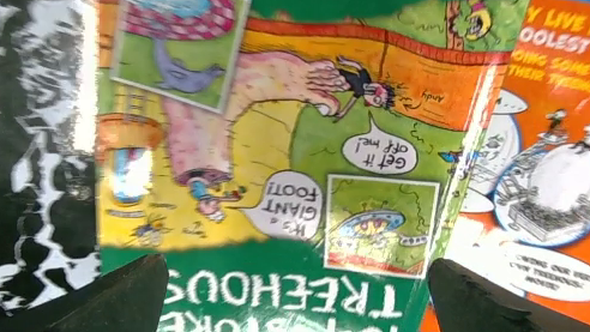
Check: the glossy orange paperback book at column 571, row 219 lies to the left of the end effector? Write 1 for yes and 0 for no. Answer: 0
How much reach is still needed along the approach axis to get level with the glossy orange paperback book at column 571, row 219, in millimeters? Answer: about 30 millimeters
